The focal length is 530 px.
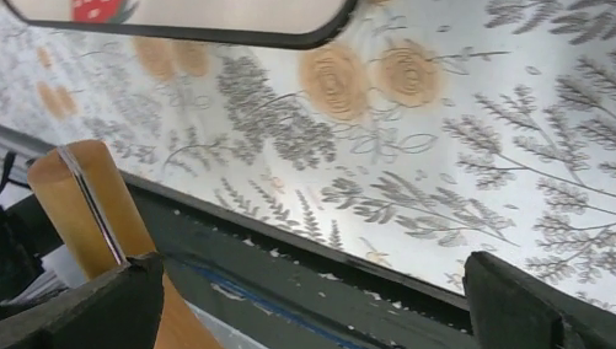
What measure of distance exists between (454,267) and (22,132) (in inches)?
21.36

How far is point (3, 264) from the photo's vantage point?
1.643 feet

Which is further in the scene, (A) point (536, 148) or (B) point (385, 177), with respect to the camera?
(B) point (385, 177)

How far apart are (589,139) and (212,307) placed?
0.384m

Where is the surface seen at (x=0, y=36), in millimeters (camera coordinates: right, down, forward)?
(-288, -129, 504)

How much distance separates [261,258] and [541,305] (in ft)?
0.982

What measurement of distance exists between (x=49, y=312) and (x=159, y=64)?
26.9 cm

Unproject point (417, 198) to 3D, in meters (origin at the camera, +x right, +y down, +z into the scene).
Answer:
(0.052, 0.012, 0.251)

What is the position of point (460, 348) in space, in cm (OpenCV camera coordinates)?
(8.3, 9.4, 28.3)

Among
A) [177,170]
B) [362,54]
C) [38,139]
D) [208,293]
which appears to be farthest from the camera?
[38,139]

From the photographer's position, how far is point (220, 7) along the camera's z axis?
0.274 m

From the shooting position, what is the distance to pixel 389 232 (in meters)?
0.278

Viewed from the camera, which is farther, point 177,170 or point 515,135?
point 177,170

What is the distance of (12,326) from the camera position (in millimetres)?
91

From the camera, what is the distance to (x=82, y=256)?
27.2 cm

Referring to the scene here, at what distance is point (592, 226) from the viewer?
7.80 inches

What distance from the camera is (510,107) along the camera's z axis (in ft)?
0.643

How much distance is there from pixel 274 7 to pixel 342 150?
0.076 metres

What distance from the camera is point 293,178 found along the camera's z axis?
309 mm

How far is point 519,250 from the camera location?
0.226 m

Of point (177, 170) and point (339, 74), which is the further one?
point (177, 170)

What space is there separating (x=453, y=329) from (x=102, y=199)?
193 mm

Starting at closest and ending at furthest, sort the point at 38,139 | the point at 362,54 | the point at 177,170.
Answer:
1. the point at 362,54
2. the point at 177,170
3. the point at 38,139
